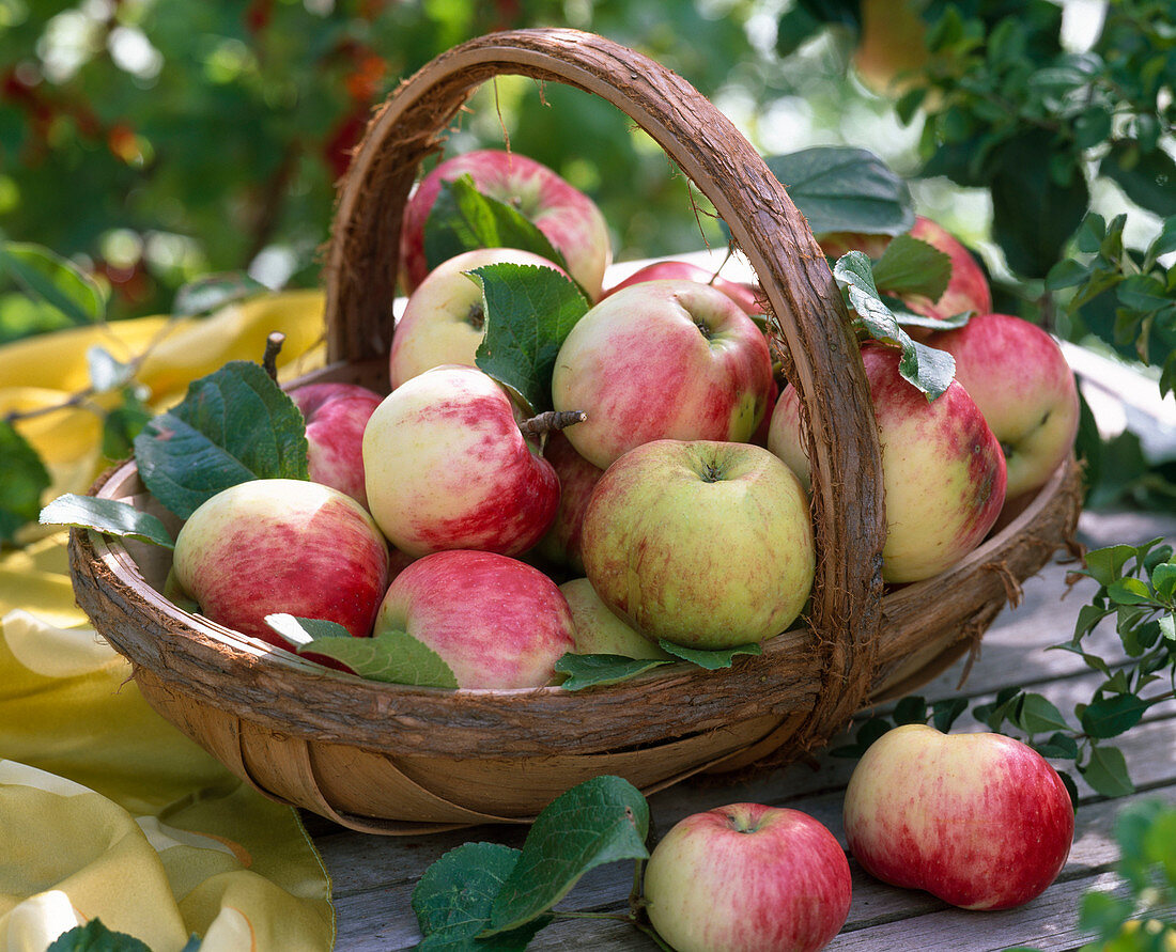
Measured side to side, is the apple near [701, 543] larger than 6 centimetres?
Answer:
Yes.
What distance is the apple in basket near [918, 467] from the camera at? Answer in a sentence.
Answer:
The apple in basket near [918, 467] is at a depth of 52.9 centimetres.
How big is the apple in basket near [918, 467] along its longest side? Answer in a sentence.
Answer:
A ruler laid along the apple in basket near [918, 467] would read about 8.2 centimetres.
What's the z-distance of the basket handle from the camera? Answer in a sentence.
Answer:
The basket handle appears at a camera distance of 50.7 centimetres.
